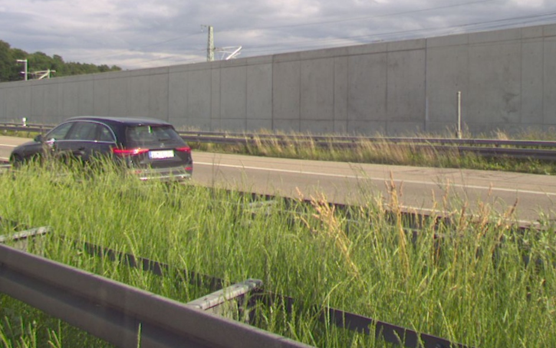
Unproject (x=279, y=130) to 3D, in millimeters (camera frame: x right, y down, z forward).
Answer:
(117, -2408, 33461)

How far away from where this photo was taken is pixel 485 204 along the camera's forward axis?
33.9ft

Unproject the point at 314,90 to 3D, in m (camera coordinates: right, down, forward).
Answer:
(2.00, -4.40, 31.53)

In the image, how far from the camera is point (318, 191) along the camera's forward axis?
39.8ft

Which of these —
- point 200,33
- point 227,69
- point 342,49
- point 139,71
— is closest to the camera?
point 342,49

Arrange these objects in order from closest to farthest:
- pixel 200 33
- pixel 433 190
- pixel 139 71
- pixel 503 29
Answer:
1. pixel 433 190
2. pixel 503 29
3. pixel 139 71
4. pixel 200 33

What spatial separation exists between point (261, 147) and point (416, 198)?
384cm

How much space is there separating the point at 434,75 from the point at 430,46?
1365 millimetres

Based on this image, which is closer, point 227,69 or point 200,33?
point 227,69

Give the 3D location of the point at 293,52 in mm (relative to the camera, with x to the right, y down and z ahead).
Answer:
(883, -6616, 32491)

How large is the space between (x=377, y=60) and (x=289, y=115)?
6.44 metres

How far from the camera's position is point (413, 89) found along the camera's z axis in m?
27.3

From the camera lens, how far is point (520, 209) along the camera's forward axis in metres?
9.86

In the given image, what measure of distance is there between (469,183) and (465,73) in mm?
12619

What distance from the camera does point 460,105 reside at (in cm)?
2574

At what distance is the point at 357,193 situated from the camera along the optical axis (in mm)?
11836

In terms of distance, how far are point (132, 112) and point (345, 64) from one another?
64.7 ft

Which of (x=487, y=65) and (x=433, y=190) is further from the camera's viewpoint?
(x=487, y=65)

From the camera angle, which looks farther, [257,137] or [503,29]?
[503,29]

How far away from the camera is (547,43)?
22.9m

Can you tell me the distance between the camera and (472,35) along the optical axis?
25.0 metres

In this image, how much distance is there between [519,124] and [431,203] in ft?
51.0

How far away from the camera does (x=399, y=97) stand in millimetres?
27850
